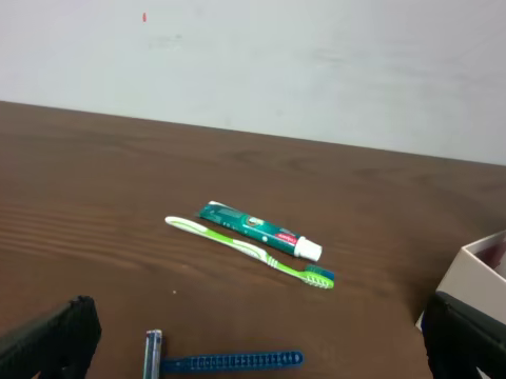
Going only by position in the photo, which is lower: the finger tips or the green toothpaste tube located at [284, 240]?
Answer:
The finger tips.
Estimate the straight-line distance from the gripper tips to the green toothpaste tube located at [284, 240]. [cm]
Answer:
Roughly 25.5 centimeters.
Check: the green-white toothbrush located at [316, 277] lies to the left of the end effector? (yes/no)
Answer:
No.
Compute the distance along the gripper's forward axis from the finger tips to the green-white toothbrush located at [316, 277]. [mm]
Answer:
Roughly 184 millimeters.
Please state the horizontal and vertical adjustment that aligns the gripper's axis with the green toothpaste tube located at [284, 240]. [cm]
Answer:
3.2 centimeters to the right / 12.7 centimeters down.
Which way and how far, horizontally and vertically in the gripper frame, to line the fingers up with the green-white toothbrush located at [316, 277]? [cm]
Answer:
6.1 centimeters to the right / 14.4 centimeters down.
